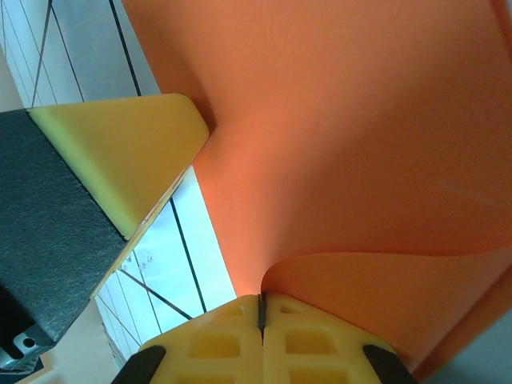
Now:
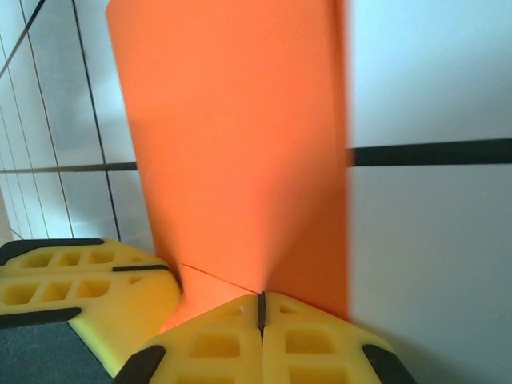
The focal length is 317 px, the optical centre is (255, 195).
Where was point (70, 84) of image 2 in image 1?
[99, 43]
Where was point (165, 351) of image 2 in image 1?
on the gripper
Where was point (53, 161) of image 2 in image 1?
hidden
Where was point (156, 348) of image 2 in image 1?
on the gripper
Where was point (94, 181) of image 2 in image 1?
hidden
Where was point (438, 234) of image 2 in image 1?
out of view
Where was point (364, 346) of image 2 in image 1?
on the gripper
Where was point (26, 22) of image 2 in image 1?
out of view
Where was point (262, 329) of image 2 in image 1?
on the gripper
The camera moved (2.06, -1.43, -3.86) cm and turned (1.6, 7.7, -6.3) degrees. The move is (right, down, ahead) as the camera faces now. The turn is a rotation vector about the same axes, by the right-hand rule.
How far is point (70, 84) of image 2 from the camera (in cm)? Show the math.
Match in image 1: (99, 43)
Lens distortion: small
Without the rotation = (99, 43) rotated by (-1.6, -7.7, 6.3) degrees = (64, 23)
Disparity in y = 23 - 84 = -61 px
Pixels from centre = 23 - 195 = -172 px
Depth = (focal length * move down - pixels from centre * move ahead) / disparity = (317 * (-1.43) - (-172) * (-3.86)) / (-61) = (-453.31 - 663.92) / (-61) = -1117.23 / (-61) = 18.3 cm
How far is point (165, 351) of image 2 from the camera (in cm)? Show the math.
Match in image 1: it moves with the camera, so can't triangulate
Depth ≈ 6.2 cm
